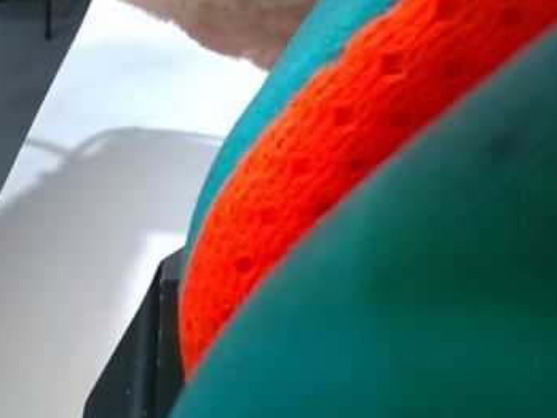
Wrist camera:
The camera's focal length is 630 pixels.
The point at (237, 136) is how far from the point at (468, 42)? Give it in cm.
2.2
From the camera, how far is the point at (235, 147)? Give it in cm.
6.0
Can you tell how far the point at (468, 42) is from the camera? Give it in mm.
51
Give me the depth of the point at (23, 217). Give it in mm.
328
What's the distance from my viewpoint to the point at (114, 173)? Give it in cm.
36.7
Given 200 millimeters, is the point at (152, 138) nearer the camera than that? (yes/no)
No.
